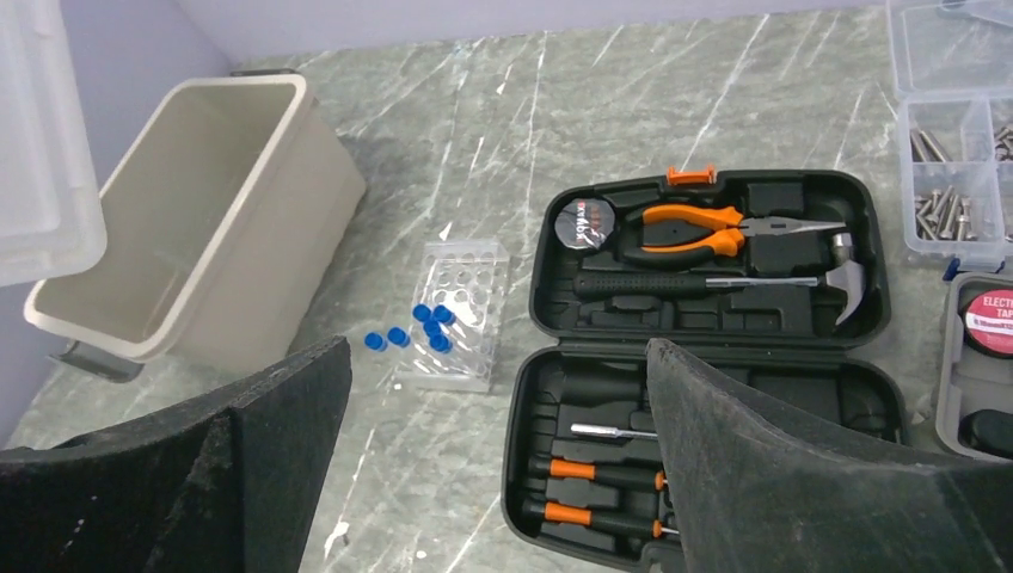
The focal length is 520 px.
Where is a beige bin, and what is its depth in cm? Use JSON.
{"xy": [184, 199], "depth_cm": 58.7}
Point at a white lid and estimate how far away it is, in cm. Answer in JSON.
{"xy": [951, 35], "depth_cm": 44.2}
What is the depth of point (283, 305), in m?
0.53
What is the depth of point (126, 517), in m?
0.06
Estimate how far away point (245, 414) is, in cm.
9.1
